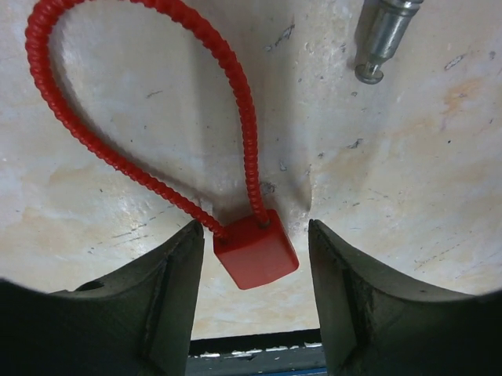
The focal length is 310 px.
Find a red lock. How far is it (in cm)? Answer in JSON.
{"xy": [256, 254], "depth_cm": 14.1}
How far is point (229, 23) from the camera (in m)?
0.09
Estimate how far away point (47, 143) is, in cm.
11.2
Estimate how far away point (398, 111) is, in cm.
11.7
